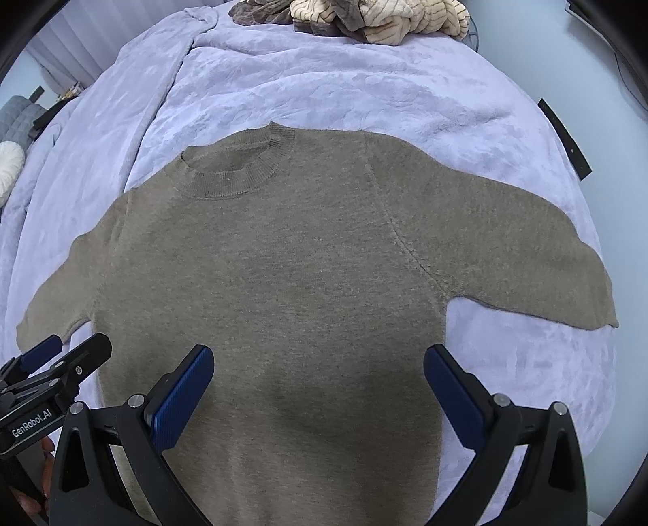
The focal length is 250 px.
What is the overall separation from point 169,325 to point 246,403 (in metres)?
0.112

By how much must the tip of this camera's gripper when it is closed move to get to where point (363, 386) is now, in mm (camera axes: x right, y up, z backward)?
(37, -57, -64)

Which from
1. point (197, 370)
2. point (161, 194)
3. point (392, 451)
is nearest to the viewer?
point (197, 370)

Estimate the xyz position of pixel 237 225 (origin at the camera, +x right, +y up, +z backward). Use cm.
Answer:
(-8.1, 5.1, -23.8)

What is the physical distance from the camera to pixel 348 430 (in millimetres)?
184

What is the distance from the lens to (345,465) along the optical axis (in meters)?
0.174

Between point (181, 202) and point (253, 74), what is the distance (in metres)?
0.249

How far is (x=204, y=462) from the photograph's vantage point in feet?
0.599

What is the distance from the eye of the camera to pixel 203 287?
0.227 meters

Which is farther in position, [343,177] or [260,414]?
[343,177]

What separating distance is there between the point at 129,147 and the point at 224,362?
396 millimetres

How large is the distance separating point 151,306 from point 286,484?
0.754 feet

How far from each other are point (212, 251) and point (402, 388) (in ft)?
0.720

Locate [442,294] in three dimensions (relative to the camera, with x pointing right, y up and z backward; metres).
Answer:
(0.110, -0.017, -0.200)

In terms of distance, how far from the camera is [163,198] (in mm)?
253

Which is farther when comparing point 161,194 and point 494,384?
point 161,194

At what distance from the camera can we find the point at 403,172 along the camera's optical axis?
228mm

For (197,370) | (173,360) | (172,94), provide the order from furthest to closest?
(172,94) > (173,360) > (197,370)

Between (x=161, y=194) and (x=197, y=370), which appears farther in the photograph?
(x=161, y=194)

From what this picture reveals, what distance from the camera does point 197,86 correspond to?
0.309 m

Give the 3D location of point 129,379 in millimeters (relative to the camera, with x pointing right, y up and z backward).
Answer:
(-220, -120, -209)

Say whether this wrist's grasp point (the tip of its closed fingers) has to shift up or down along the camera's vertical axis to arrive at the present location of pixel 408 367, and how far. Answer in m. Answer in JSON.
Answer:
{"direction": "down", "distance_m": 0.041}

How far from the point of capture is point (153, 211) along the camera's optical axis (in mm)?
251

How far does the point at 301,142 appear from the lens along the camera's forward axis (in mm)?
243

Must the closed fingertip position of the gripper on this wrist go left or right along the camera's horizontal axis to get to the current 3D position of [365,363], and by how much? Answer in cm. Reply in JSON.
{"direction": "right", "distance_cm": 3.8}

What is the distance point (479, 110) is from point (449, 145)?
0.310ft

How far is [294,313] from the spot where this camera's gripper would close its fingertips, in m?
0.089
